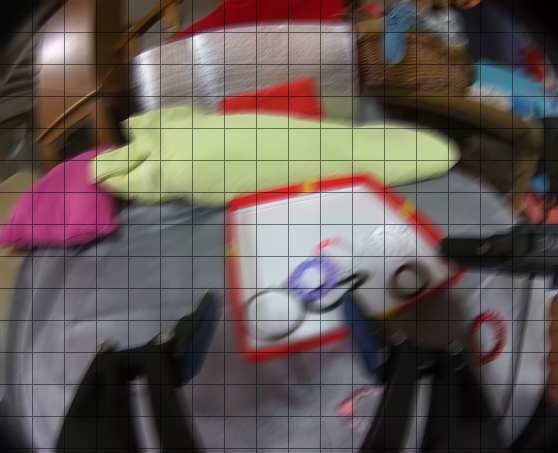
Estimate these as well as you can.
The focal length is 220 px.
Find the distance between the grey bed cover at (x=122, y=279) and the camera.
About 28.3 cm

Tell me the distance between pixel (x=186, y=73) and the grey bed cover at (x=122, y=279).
About 85.6 cm

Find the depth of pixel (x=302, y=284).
About 23.8 cm

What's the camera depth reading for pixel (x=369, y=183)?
About 37.5 cm

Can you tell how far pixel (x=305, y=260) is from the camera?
About 25.3 cm

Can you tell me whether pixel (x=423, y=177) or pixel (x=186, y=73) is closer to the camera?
Pixel (x=423, y=177)

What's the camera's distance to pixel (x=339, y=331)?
About 16.4 cm

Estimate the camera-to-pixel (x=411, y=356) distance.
About 5.9 cm

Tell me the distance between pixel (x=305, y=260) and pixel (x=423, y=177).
About 38.5 cm

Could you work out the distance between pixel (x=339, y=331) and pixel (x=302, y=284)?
About 8.3 cm

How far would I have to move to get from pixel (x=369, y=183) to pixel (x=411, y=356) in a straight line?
About 37.1 cm

